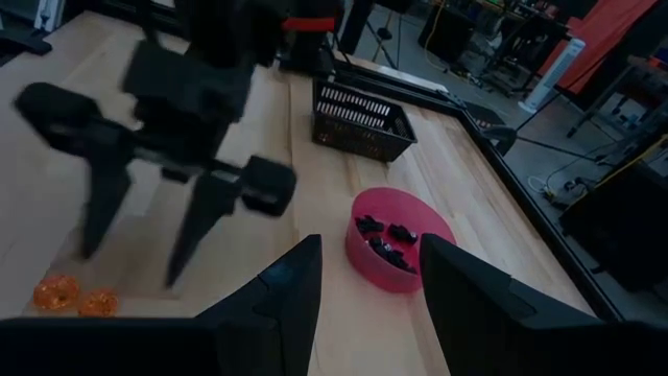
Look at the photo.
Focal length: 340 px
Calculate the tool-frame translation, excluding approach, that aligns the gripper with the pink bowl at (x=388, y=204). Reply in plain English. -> It's 4.8 cm right and 10.0 cm down in the gripper's frame.
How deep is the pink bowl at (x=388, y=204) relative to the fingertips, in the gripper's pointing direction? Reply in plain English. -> Still 26.9 cm.
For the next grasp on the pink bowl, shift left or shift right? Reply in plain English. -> I'd say right.
